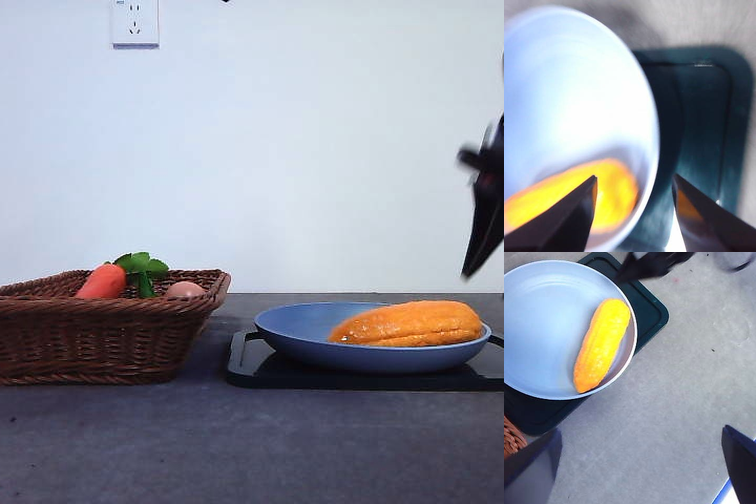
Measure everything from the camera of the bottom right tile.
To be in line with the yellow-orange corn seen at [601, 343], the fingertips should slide 5 centimetres to the left.
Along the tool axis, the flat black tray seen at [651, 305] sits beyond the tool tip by 36 centimetres.
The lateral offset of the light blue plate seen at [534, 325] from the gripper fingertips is 15 centimetres to the left.
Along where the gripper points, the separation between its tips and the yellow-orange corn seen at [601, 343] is 24 centimetres.
